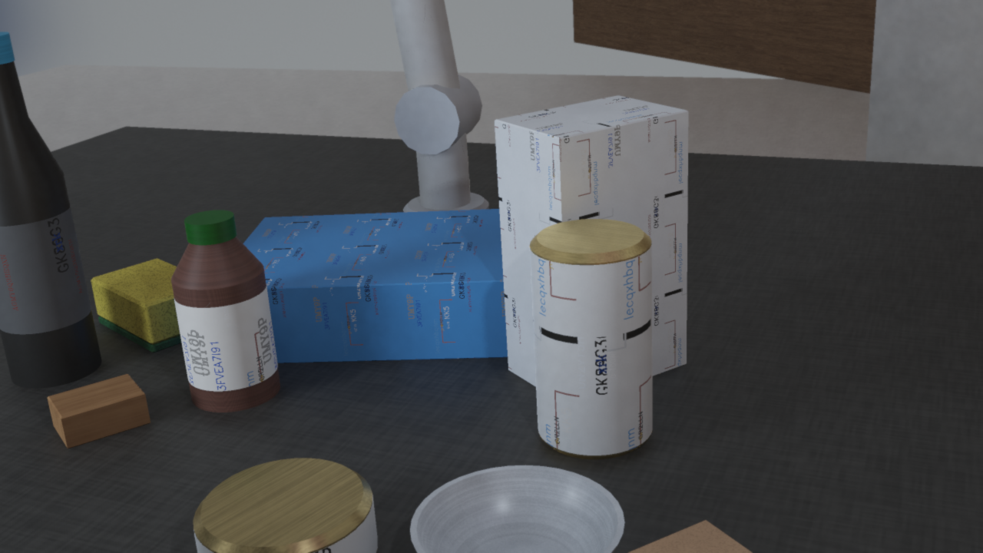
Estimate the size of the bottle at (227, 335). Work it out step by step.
Physical span ≈ 12.6 cm
Edge pixels: (207, 211), (240, 410)
Span in pixels = √((240 − 207)² + (410 − 211)²) = 202 px
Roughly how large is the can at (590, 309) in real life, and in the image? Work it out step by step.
Physical span ≈ 13.3 cm
Edge pixels: (590, 219), (592, 458)
Span in pixels = √((592 − 590)² + (458 − 219)²) = 239 px
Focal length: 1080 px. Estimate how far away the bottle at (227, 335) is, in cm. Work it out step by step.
Distance from the camera = focal length × physical span ÷ span in pixels = 1080 × 12.6 ÷ 202 = 67.4 cm
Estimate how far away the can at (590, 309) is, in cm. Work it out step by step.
Distance from the camera = focal length × physical span ÷ span in pixels = 1080 × 13.3 ÷ 239 = 60.1 cm
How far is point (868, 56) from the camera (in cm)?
439.3
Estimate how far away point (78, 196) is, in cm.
118.4
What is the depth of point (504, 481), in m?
0.542
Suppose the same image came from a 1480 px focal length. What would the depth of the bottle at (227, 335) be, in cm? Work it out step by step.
Distance from the camera = focal length × physical span ÷ span in pixels = 1480 × 12.6 ÷ 202 = 92.3 cm
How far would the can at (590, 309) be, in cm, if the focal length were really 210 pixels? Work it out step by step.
Distance from the camera = focal length × physical span ÷ span in pixels = 210 × 13.3 ÷ 239 = 11.7 cm
